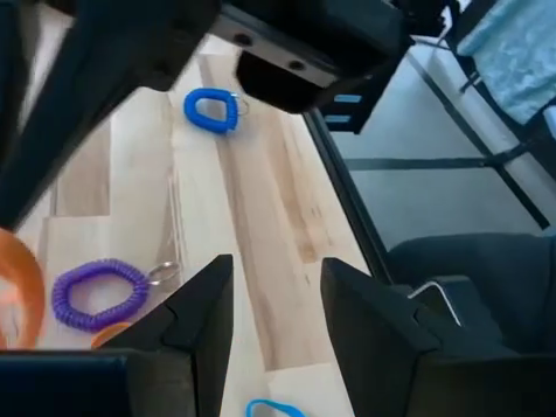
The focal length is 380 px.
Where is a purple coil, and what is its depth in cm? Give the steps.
Location: (83, 321)
Opposite edges: (55, 312), (143, 276)
Span in pixels = √((143 - 55)² + (312 - 276)²) = 95 px
True span ≈ 5.4 cm
Depth = focal length × true span / span in pixels = 380 × 5.4 / 95 = 21.6 cm
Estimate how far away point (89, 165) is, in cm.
29.3
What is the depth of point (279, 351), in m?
0.232
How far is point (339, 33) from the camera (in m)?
0.107
